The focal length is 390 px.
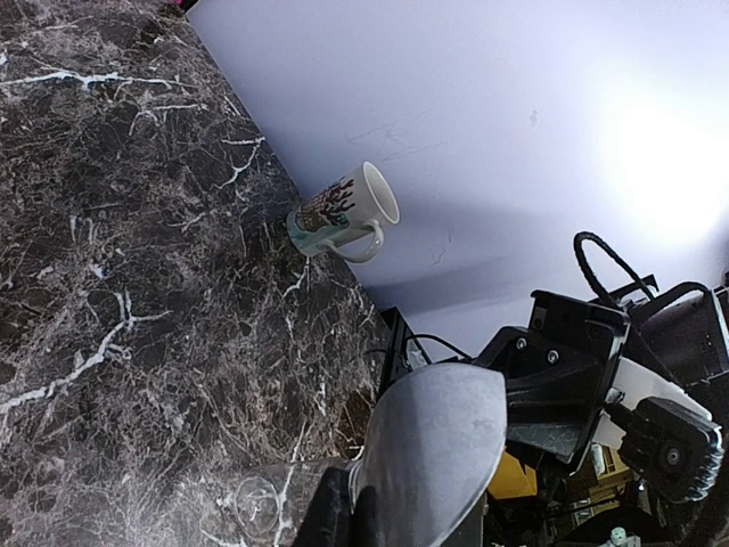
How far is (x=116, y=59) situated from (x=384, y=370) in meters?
0.596

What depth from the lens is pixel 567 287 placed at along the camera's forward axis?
68.8 cm

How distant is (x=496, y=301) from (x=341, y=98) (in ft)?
1.558

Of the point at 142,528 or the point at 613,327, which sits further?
the point at 142,528

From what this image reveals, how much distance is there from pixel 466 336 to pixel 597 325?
2.071ft

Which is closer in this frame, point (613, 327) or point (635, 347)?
point (613, 327)

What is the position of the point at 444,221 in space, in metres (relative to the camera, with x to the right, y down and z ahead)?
(0.159, -0.095, 0.677)

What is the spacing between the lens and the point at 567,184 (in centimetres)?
59.6

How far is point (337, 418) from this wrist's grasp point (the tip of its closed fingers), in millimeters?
400

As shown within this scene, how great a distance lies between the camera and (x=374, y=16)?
53.0 cm

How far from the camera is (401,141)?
2.045 ft

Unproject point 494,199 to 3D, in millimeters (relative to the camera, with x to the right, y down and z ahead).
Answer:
(242, -130, 639)

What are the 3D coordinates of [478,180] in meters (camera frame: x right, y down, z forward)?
(0.211, -0.161, 0.630)

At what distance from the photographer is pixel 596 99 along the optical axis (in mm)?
516

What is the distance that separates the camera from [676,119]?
1.591 feet

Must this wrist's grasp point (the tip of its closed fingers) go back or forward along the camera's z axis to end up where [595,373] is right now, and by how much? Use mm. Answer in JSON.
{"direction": "forward", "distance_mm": 70}

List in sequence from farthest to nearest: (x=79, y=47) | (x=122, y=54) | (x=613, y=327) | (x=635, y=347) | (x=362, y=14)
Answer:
(x=362, y=14) > (x=122, y=54) > (x=79, y=47) > (x=635, y=347) > (x=613, y=327)

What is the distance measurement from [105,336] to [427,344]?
0.656 metres

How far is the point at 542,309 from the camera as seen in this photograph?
0.213 metres

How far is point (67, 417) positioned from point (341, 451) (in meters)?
0.327

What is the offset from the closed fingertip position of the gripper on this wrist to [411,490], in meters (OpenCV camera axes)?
(0.009, -0.011, -0.023)

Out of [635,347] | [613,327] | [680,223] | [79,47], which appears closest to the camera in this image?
[613,327]

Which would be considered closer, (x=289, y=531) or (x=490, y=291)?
(x=289, y=531)

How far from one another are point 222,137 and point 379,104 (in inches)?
10.44

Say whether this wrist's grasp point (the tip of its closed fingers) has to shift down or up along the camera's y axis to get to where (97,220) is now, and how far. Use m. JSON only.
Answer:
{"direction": "up", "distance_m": 0.100}

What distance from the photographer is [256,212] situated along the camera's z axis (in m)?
0.493

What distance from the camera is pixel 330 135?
63.9 cm
